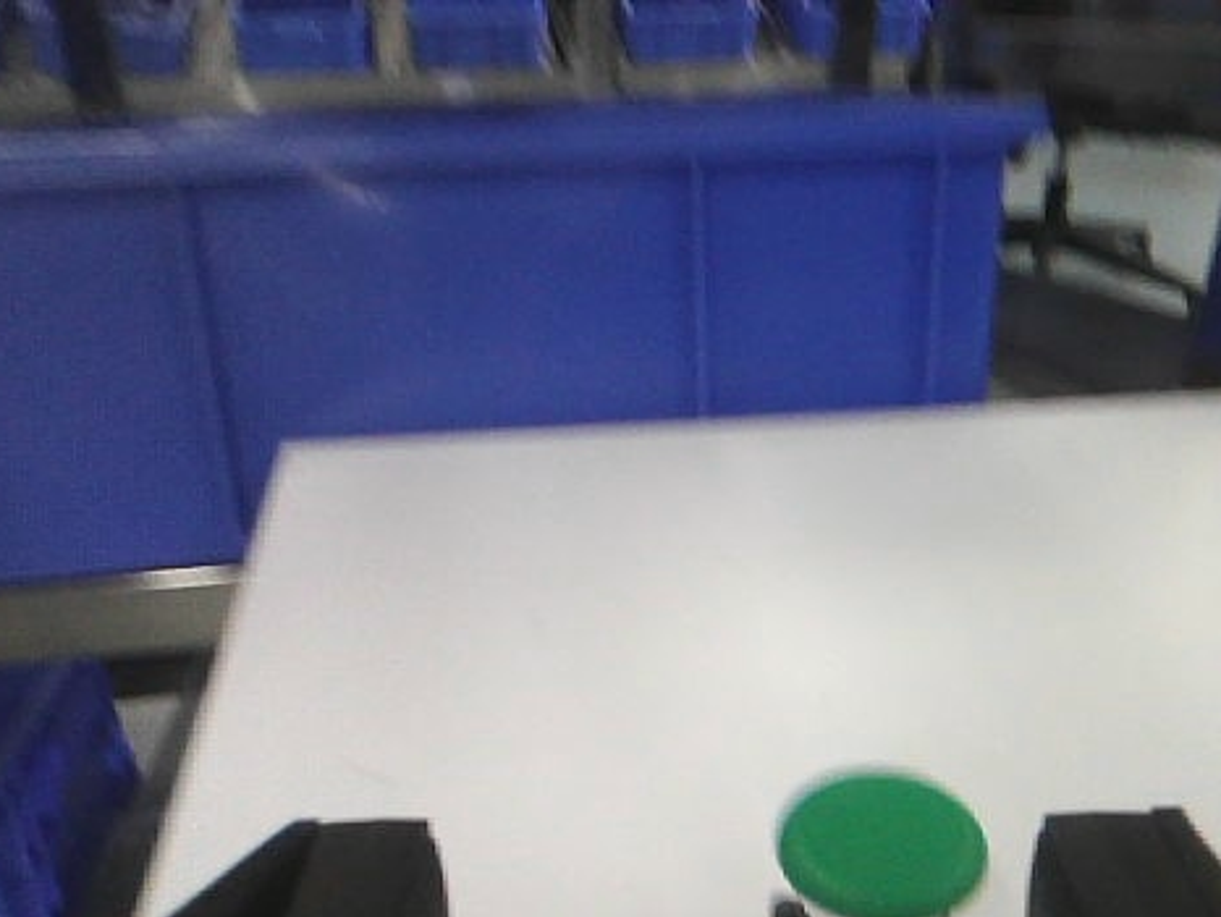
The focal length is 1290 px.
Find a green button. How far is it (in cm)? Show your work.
Pixel: (881, 850)
Opposite edges: (776, 850), (986, 850)
Size in pixels = 986 - 776 = 210 px
True size ≈ 3.6 cm
Depth = focal length * true size / size in pixels = 1290 * 3.6 / 210 = 22.1 cm
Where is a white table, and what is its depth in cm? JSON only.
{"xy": [713, 580], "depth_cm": 43.2}
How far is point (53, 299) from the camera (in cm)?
47.1
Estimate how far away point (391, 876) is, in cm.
10.1
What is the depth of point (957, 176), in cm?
54.2
